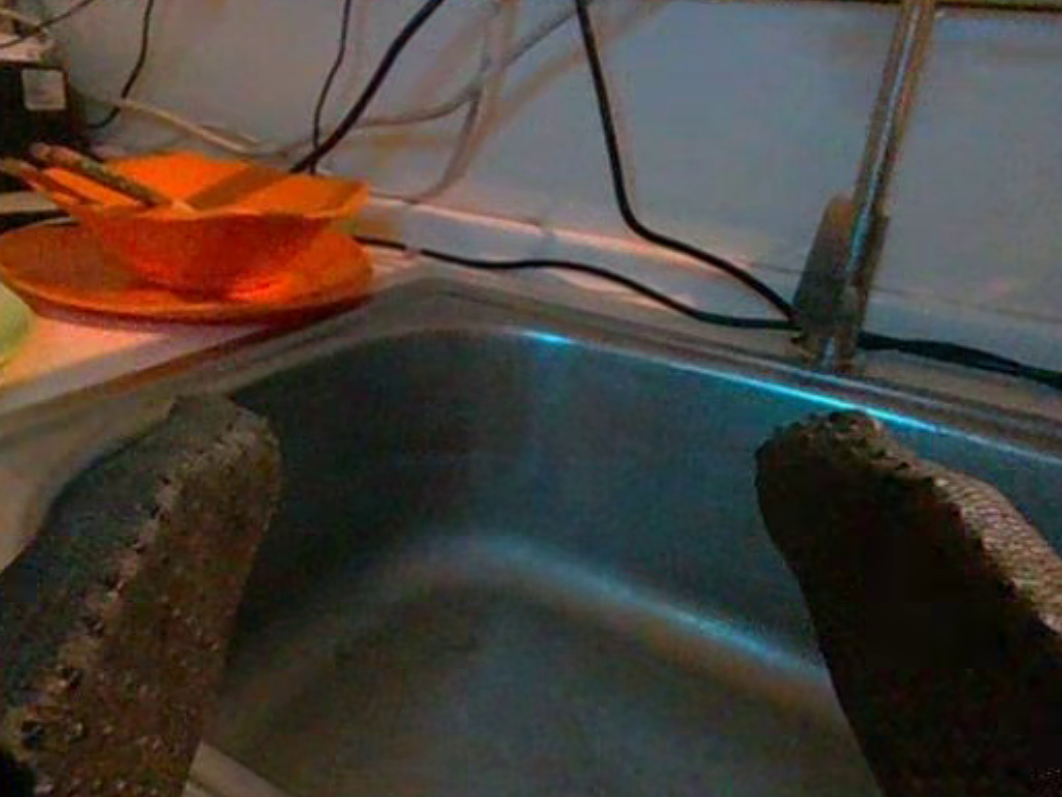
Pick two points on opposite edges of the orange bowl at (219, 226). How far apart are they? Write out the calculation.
True span ~ 13.5 cm
Opposite edges: (52, 198), (311, 242)
Span in pixels = sqrt((311 - 52)**2 + (242 - 198)**2) = 263 px
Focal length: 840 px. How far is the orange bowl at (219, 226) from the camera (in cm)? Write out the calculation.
Depth = focal length * true span / span in pixels = 840 * 13.5 / 263 = 43.1 cm
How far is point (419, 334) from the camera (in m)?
0.478
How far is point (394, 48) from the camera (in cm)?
50.8
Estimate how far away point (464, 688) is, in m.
0.443
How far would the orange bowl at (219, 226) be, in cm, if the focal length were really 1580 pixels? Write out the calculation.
Depth = focal length * true span / span in pixels = 1580 * 13.5 / 263 = 81.1 cm
